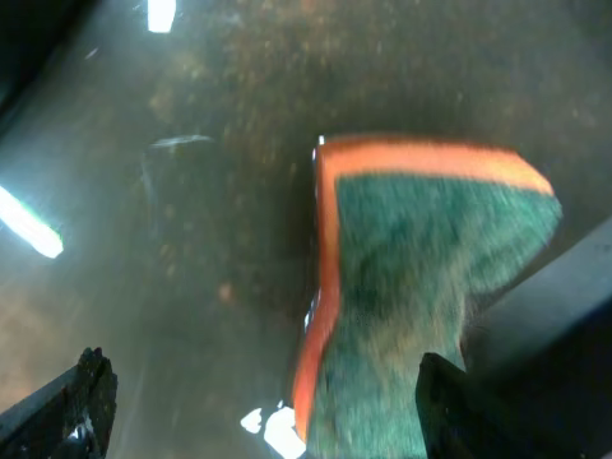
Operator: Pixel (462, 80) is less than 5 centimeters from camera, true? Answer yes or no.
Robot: no
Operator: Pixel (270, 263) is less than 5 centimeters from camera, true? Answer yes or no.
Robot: no
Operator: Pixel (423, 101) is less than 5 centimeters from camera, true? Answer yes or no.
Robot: no
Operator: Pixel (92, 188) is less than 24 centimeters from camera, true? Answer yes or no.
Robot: yes
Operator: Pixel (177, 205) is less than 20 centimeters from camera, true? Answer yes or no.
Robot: yes
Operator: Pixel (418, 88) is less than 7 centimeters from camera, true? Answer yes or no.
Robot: no
